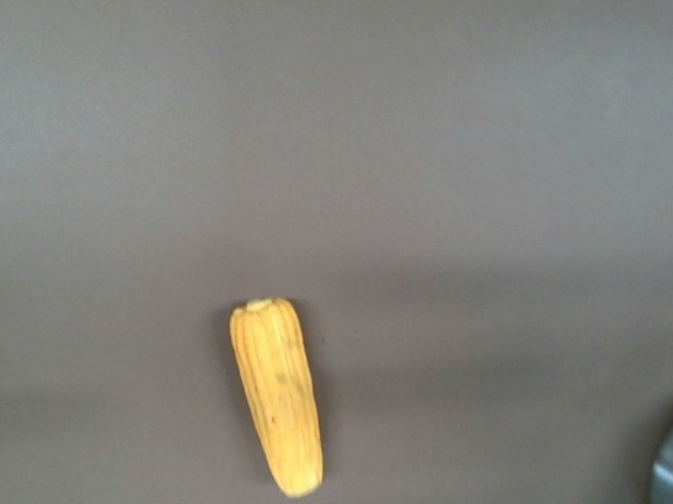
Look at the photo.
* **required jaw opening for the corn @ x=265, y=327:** 4.8 cm
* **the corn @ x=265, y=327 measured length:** 15.7 cm
